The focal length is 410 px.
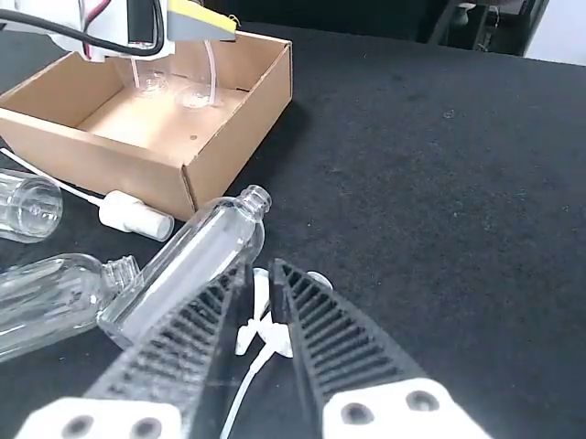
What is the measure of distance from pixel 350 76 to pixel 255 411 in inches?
10.24

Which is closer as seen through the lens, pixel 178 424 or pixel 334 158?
pixel 178 424

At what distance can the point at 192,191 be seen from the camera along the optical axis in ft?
0.724

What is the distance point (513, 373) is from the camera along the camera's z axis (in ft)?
0.606

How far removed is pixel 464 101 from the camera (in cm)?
31.0

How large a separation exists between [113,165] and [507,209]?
0.739 ft

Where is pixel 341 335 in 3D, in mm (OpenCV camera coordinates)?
(13, 28, 96)

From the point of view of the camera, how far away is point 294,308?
0.105 meters

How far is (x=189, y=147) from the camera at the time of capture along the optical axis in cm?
28.3

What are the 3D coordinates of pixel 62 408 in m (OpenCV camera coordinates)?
(-0.040, 0.034, 0.073)

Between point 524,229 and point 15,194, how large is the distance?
0.281 m

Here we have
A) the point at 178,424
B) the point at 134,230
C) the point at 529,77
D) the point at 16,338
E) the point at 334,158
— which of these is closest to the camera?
the point at 178,424

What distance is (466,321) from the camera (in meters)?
0.201

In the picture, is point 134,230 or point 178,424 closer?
point 178,424

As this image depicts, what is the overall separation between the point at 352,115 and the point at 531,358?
191mm

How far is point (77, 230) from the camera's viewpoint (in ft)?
0.803

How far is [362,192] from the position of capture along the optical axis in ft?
0.842

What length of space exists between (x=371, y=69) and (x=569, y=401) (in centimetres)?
26.5

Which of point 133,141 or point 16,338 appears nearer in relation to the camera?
point 16,338

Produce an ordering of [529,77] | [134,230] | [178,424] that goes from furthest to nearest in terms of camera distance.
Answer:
1. [529,77]
2. [134,230]
3. [178,424]

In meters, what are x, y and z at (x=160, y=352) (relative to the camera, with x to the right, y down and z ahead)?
(-0.028, 0.030, 0.091)

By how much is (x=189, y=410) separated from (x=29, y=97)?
267mm

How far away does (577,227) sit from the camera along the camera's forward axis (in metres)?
0.234
